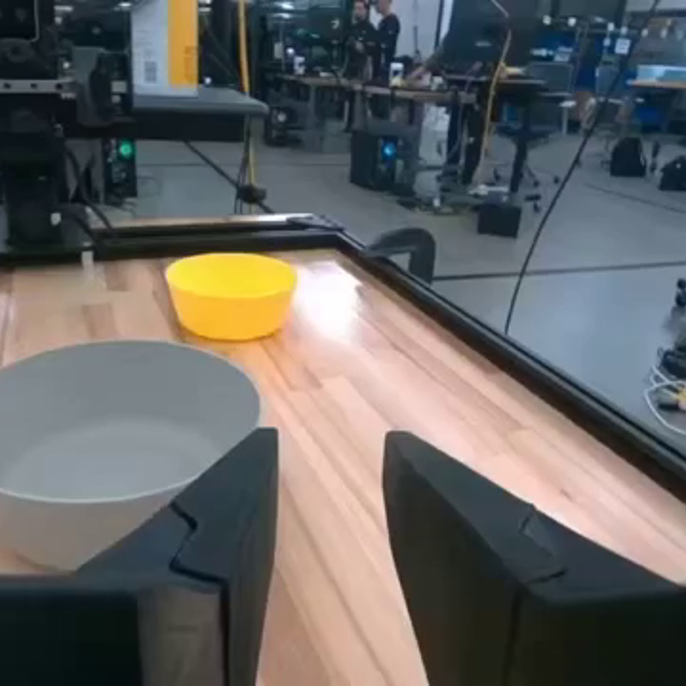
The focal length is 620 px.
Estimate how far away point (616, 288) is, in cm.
319.9
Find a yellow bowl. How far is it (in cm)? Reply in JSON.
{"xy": [244, 313], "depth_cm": 52.4}
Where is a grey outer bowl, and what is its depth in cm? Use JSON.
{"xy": [84, 435], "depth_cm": 38.2}
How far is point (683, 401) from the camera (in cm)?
216.5
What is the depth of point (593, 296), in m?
3.09
